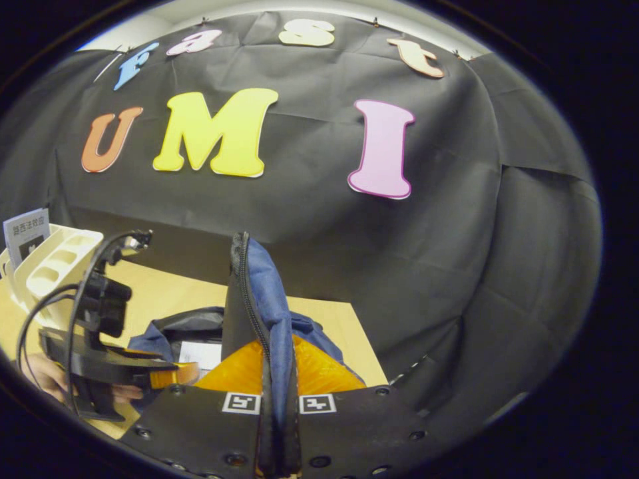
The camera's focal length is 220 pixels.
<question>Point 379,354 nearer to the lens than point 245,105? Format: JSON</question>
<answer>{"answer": false}</answer>
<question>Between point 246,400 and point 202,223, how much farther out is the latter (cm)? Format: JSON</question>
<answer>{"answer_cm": 47.2}</answer>
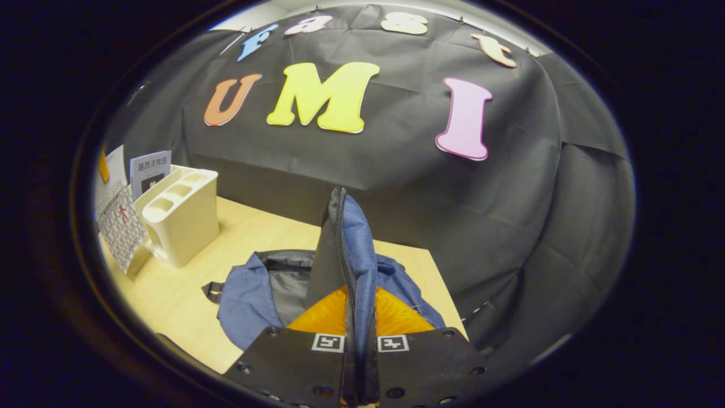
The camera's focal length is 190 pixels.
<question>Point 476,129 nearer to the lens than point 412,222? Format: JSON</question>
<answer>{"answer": true}</answer>
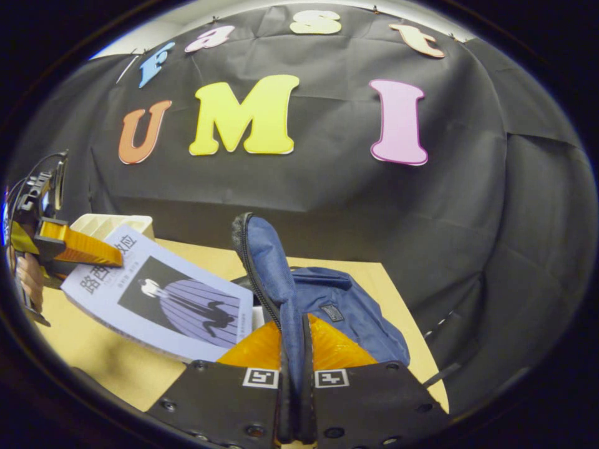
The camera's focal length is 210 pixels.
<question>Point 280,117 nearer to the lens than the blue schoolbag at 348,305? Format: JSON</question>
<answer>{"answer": false}</answer>
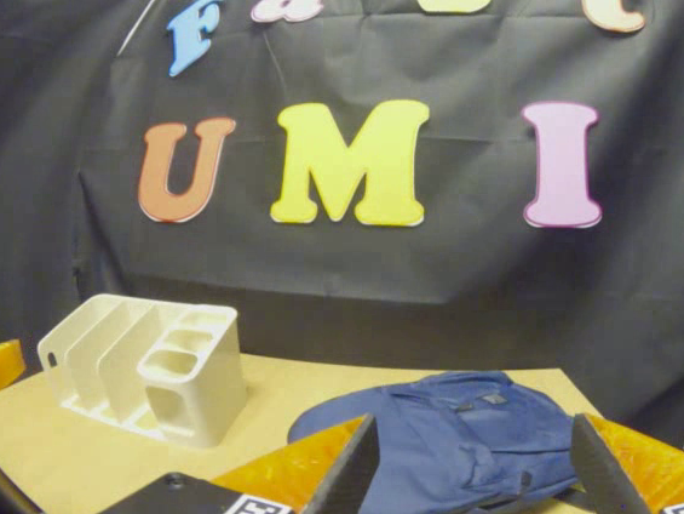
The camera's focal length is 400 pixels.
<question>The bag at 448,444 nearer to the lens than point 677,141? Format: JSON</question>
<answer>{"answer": true}</answer>
